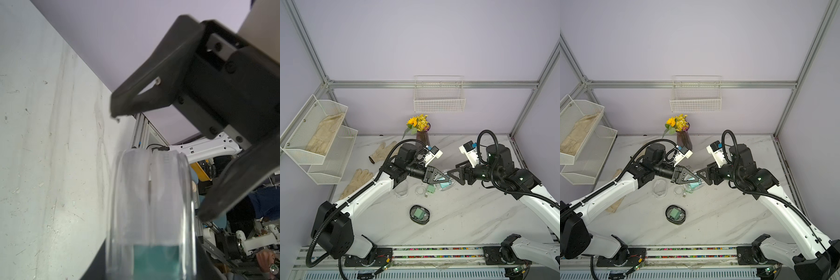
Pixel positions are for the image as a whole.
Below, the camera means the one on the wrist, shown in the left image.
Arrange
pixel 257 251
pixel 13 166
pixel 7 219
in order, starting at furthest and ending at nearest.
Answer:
pixel 257 251 → pixel 13 166 → pixel 7 219

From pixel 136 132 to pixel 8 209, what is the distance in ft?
1.472

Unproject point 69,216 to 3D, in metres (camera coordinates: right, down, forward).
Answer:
(-0.141, 0.145, 0.334)

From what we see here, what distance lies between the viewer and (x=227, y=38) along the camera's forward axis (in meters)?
0.112

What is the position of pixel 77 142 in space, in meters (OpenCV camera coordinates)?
(-0.156, 0.005, 0.419)

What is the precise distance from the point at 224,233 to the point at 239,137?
1.048m

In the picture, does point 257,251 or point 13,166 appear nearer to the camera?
point 13,166

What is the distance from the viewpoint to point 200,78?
0.129 meters

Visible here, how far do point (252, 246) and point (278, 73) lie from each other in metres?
1.059

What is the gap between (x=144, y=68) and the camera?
0.096m

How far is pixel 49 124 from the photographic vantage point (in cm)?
37.9

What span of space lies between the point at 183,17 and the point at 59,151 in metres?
0.353

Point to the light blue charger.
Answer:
[150,257]

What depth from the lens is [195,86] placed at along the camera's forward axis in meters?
0.135

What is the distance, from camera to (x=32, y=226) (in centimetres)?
28.5

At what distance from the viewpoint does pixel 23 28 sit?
1.389 ft

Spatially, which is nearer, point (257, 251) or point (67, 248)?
point (67, 248)

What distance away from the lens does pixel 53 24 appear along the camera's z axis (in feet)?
1.819
